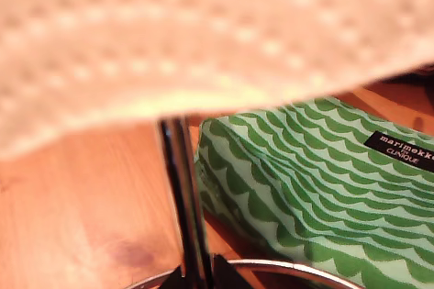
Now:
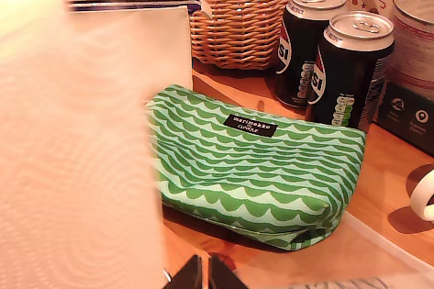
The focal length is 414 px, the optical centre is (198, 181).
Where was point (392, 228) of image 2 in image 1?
out of view
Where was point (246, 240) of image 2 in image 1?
out of view
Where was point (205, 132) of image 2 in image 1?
[335, 152]
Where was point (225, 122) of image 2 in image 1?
[367, 141]
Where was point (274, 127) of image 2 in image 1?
out of view
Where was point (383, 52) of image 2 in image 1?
out of view
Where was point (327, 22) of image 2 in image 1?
out of view
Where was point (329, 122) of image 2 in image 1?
out of view
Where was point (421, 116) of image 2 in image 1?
out of view
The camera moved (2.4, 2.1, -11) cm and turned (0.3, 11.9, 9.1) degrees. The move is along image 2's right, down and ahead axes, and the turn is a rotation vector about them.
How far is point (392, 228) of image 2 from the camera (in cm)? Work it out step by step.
In image 1: out of view, so can't triangulate
Estimated depth ≈ 34.6 cm
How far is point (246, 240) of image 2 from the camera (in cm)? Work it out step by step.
In image 1: out of view, so can't triangulate
Estimated depth ≈ 34.1 cm
